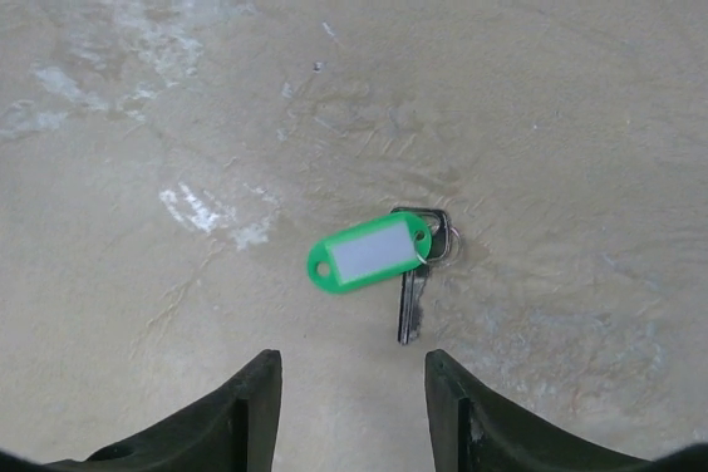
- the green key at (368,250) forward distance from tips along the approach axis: 51 mm
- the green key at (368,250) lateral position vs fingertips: 5 mm to the right
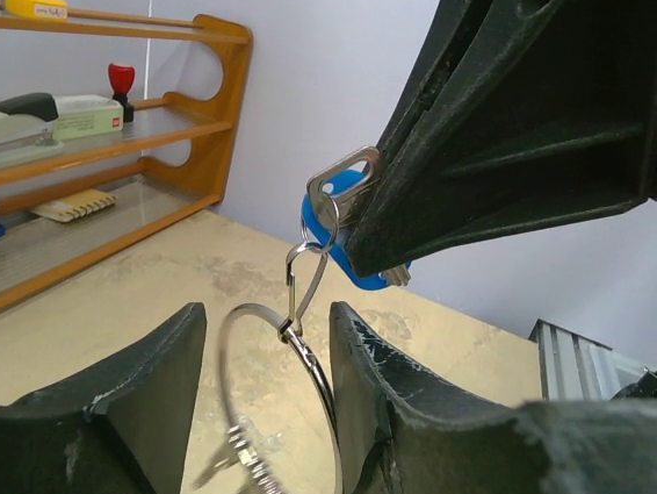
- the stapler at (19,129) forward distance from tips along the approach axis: 300 mm
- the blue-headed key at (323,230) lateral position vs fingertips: 17 mm to the right
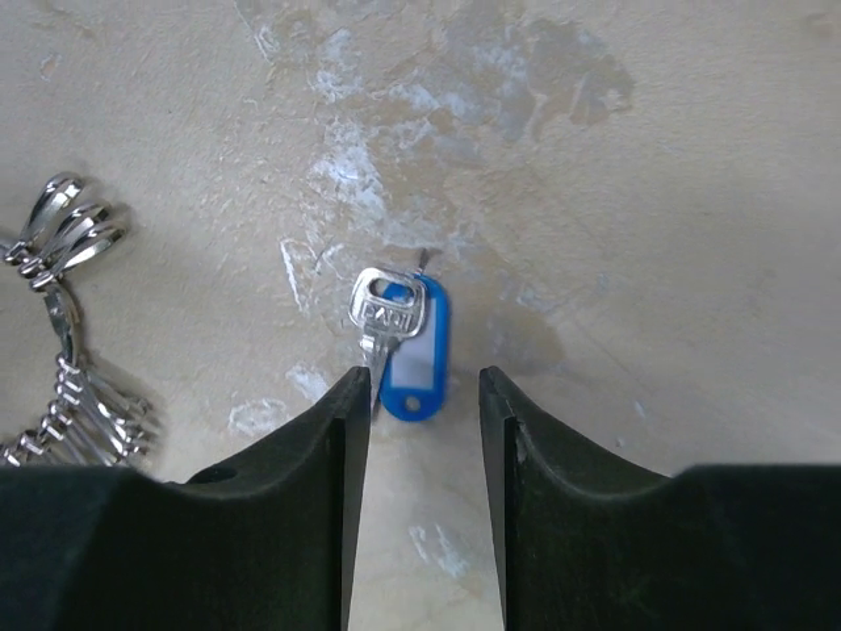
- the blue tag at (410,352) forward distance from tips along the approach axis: 18 mm
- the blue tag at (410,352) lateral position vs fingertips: 5 mm to the left
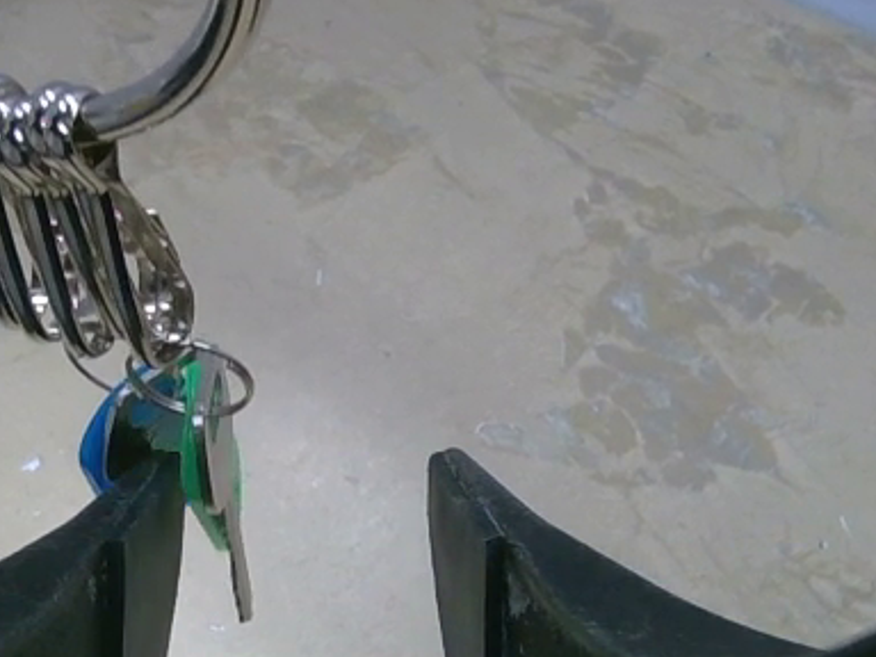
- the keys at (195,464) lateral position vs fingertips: 17 mm to the left
